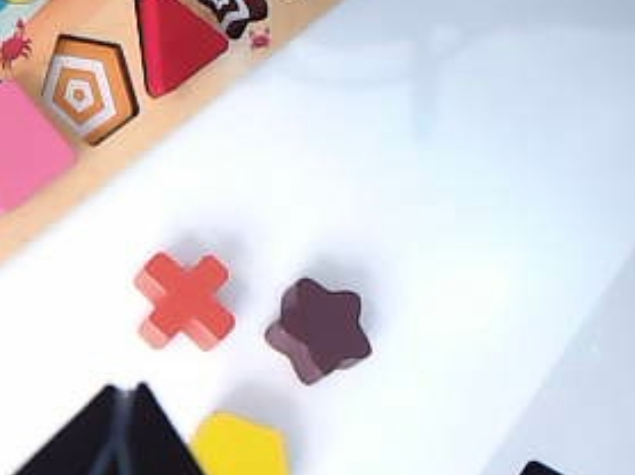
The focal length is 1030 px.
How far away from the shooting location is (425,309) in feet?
1.204

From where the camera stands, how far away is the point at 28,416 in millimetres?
281

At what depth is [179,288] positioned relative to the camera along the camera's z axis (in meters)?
0.308

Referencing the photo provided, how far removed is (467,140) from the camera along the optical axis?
0.410 metres

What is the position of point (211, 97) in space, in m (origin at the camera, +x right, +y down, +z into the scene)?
(-0.035, -0.047, 0.346)

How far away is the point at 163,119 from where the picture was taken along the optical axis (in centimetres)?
33.2

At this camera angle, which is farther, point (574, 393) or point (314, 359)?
point (574, 393)

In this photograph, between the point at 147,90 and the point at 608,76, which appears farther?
the point at 608,76

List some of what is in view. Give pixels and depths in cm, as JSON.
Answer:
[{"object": "yellow pentagon", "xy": [240, 467], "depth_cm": 29.6}]

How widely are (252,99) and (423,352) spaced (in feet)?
0.346

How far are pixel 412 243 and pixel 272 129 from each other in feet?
0.211

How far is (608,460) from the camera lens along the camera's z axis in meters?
0.431

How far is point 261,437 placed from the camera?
302mm

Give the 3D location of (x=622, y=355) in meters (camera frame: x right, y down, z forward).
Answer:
(0.127, 0.050, 0.457)

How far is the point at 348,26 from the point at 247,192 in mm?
92

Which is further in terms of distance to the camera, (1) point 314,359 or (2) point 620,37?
(2) point 620,37

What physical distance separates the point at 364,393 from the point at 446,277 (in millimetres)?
60

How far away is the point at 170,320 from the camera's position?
30.3cm
